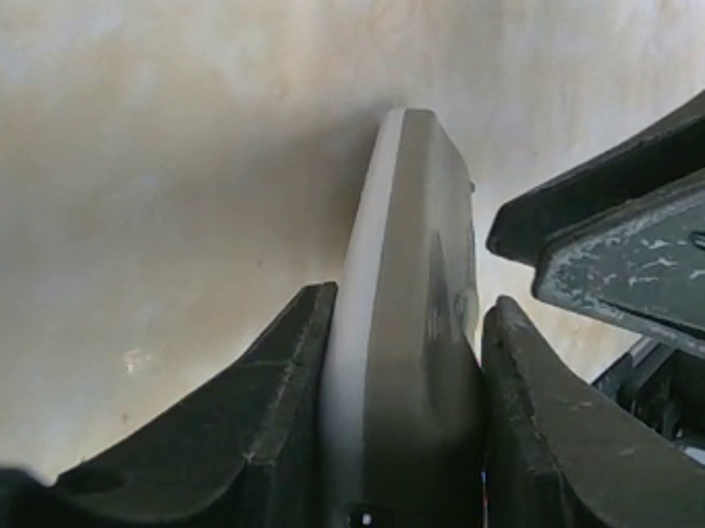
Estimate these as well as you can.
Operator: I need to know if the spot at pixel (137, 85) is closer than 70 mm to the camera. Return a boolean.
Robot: false
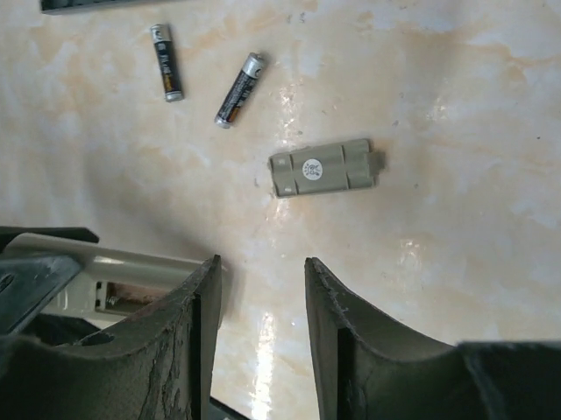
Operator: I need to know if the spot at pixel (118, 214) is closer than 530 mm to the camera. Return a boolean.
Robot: true
